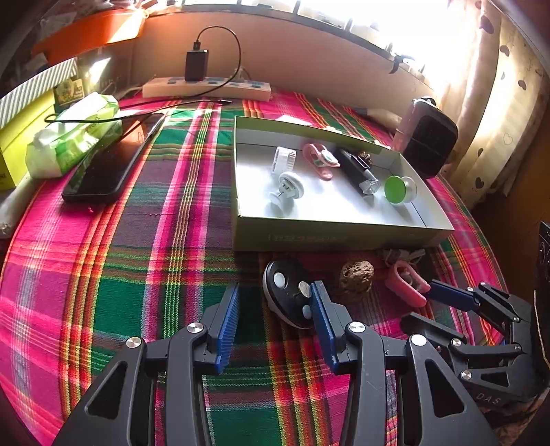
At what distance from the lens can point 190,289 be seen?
0.121m

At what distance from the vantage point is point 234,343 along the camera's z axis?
10.8 centimetres

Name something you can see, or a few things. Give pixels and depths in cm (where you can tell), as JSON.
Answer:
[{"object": "phone", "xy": [113, 161], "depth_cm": 15.9}, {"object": "power strip", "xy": [205, 86], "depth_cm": 30.3}, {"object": "tissue pack", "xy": [74, 134]}, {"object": "black charger", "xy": [197, 64], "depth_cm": 27.9}]

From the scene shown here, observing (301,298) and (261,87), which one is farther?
(261,87)

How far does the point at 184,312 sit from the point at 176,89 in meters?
0.385

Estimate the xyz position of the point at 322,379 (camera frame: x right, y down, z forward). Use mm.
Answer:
(29, 89, 103)

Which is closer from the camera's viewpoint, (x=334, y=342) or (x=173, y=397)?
(x=173, y=397)

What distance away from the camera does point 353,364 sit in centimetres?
6.4

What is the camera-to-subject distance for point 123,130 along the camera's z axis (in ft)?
0.649

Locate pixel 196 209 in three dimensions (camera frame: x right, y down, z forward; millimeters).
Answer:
(-61, -19, 157)

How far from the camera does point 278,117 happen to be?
299 mm

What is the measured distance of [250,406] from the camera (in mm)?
87

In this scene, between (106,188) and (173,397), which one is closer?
(173,397)

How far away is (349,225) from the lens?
0.444 ft

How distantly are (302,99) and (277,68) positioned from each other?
115 mm

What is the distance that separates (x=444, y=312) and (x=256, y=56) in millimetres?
598

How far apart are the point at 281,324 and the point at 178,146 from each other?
0.205 m

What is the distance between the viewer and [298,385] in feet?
0.327
